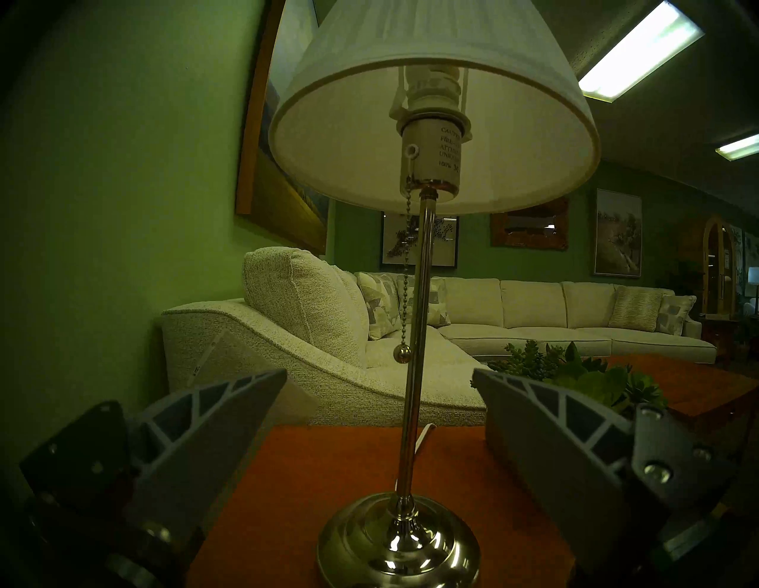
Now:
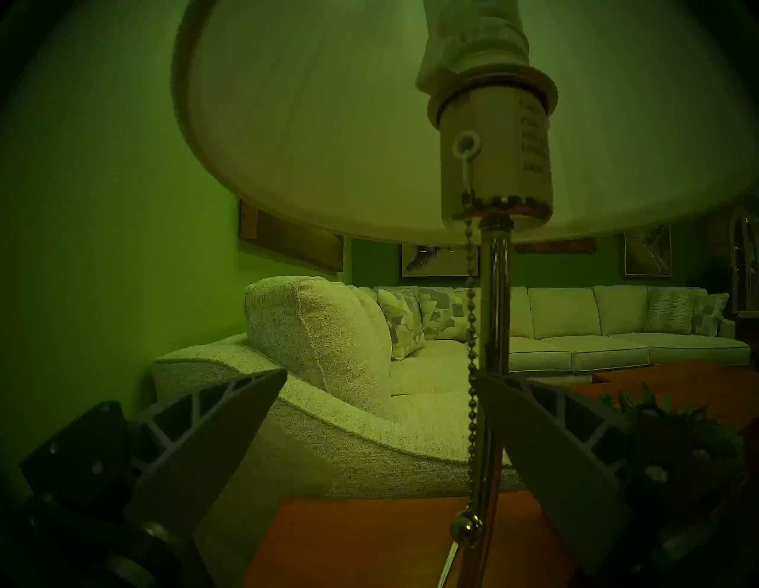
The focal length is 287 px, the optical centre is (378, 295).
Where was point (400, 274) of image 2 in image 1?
[380, 261]
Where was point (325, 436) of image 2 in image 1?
[310, 375]
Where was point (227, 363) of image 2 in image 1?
[230, 313]
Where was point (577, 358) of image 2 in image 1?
[543, 346]
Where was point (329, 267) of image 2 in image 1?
[313, 248]
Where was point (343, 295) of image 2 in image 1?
[328, 269]
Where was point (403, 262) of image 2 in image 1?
[384, 250]
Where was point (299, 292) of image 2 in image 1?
[292, 259]
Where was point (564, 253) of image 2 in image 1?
[537, 249]
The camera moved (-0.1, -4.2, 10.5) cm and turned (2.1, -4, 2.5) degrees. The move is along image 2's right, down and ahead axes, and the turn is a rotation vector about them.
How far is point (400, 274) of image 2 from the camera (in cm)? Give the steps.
Match in image 1: (380, 261)
Lens distortion: small
With the camera's turn undone = (380, 261) rotated by (-2.1, 4, -2.5) degrees = (399, 271)
Disparity in y = 271 - 274 = -3 px, too small to triangulate
Estimated depth ≈ 281.4 cm
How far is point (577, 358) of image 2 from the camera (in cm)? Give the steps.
Match in image 1: (543, 346)
Lens distortion: too large to triangulate
Estimated depth ≈ 193.8 cm
